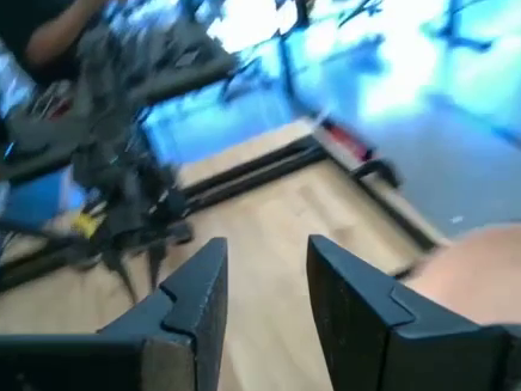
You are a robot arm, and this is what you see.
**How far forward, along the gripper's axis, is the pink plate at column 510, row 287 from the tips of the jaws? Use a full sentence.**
Along the tool axis, the pink plate at column 510, row 287 sits beyond the tool tip by 171 mm.

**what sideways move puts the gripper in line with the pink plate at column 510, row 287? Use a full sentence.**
The lateral offset of the pink plate at column 510, row 287 from the gripper fingertips is 219 mm to the right.

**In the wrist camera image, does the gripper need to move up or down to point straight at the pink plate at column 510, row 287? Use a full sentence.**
Seen from the hand camera, aiming at the pink plate at column 510, row 287 calls for a shift down.

